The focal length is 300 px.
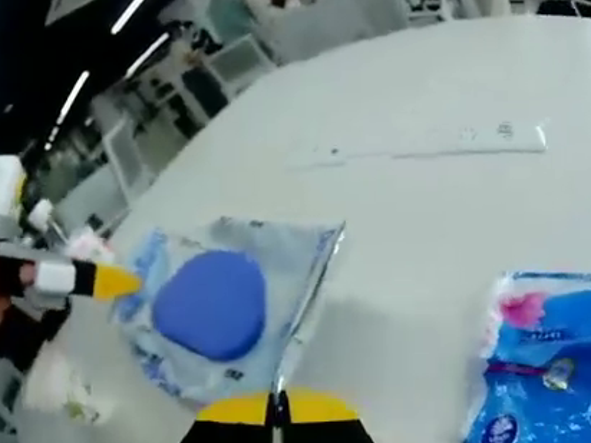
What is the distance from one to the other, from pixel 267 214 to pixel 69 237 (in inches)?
9.05

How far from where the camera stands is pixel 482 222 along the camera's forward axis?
7.56 inches

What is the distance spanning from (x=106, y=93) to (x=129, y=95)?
38.6 centimetres

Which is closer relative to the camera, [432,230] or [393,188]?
[432,230]

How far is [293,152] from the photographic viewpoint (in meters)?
0.41

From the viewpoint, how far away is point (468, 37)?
17.99 inches

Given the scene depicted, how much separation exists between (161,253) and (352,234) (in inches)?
6.59

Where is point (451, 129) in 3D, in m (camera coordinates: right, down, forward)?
(0.166, -0.100, 0.283)

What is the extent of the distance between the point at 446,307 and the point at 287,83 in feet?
2.27

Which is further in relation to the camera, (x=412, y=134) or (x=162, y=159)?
(x=162, y=159)

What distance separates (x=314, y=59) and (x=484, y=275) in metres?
0.81

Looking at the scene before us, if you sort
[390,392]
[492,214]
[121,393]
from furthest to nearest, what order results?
[121,393]
[492,214]
[390,392]

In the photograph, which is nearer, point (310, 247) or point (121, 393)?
point (310, 247)

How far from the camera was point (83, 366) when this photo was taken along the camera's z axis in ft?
0.99

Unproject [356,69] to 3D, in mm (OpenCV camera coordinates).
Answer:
(129, -314, 562)

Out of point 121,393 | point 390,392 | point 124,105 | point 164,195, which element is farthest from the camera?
point 124,105

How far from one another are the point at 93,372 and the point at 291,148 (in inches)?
15.82

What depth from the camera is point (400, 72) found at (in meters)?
0.45

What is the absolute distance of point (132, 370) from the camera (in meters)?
0.25

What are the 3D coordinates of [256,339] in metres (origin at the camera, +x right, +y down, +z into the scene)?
(-0.021, 0.063, 0.153)

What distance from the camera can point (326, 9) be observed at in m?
0.81

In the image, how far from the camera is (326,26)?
83.8 cm

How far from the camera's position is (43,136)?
3510 millimetres
